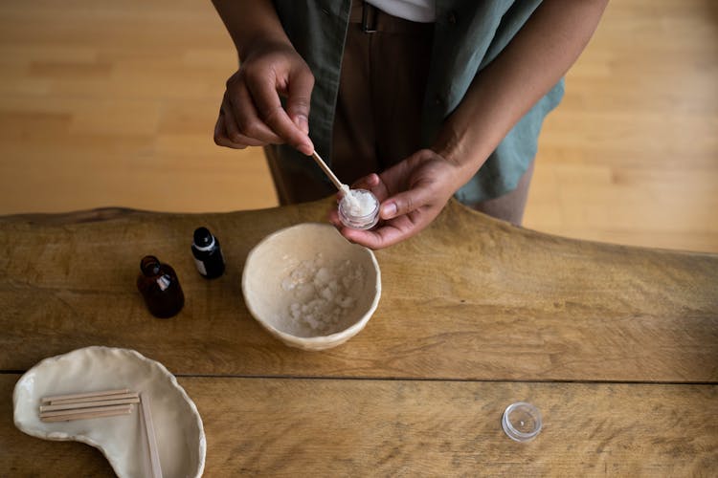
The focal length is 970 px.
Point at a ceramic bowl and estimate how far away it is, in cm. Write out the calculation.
Location: (311, 286)
Endpoints: (243, 271), (378, 299)
Apparent span = √((378 - 243)² + (299 - 271)²) = 138 px
Physical span ≈ 14.6 cm
Depth = focal length × physical span / apparent span = 970 × 14.6 / 138 = 102.6 cm
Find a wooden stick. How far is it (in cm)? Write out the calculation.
Location: (87, 404)
Endpoints: (40, 409), (139, 400)
Apparent span = √((139 - 40)² + (409 - 400)²) = 99 px
Physical span ≈ 9.6 cm
Depth = focal length × physical span / apparent span = 970 × 9.6 / 99 = 94.1 cm
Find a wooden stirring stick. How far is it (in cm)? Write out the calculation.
Location: (84, 395)
Endpoints: (42, 400), (128, 390)
Apparent span = √((128 - 42)² + (400 - 390)²) = 87 px
Physical span ≈ 8.5 cm
Depth = focal length × physical span / apparent span = 970 × 8.5 / 87 = 94.8 cm
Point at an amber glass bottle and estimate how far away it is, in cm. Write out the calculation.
Location: (160, 288)
Endpoints: (145, 255), (171, 315)
Apparent span = √((171 - 145)² + (315 - 255)²) = 65 px
Physical span ≈ 6.7 cm
Depth = focal length × physical span / apparent span = 970 × 6.7 / 65 = 100.0 cm
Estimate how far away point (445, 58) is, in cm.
97.7
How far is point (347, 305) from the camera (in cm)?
102.2
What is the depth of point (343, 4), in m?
0.96
